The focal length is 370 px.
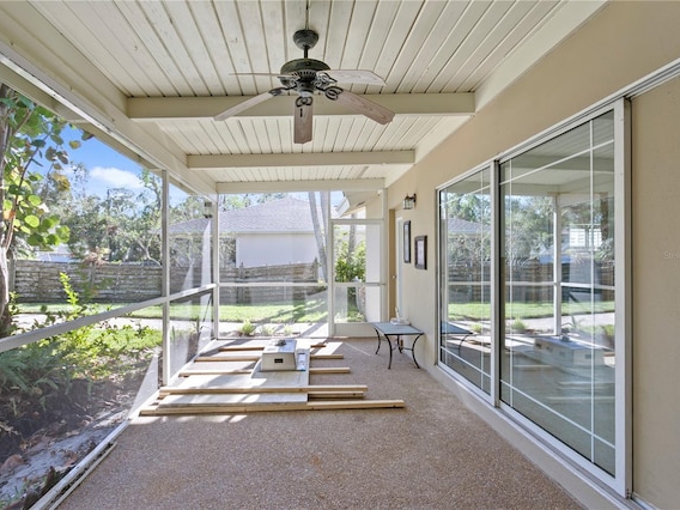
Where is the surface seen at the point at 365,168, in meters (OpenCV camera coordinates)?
(0.38, -1.30, 5.54)

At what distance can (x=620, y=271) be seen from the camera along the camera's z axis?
6.01 feet

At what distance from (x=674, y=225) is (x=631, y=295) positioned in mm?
368

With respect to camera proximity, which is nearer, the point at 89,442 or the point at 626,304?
the point at 626,304

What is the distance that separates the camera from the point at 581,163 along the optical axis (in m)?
2.18

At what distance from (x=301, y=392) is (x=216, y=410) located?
2.68 feet

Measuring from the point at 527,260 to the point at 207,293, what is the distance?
4.50m

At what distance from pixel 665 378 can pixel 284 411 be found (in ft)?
8.79

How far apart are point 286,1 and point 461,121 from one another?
2.11 m

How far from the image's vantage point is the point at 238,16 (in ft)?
6.56

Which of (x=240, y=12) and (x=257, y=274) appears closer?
(x=240, y=12)

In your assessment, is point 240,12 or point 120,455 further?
point 120,455

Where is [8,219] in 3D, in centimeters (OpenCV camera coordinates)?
(-164, -18, 175)

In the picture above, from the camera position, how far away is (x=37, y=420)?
6.35 ft

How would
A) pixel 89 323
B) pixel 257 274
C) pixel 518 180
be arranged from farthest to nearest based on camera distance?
1. pixel 257 274
2. pixel 518 180
3. pixel 89 323

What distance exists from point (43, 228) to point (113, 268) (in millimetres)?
811

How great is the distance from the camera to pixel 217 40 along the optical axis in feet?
7.25

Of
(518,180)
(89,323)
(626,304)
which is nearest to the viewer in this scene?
(626,304)

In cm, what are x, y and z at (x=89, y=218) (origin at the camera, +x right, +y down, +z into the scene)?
(-170, -25, 241)

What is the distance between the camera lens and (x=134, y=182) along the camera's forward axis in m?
3.13

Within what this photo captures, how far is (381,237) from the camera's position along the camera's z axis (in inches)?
249

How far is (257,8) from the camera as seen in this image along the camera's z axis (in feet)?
6.40

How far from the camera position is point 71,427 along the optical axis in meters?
2.27
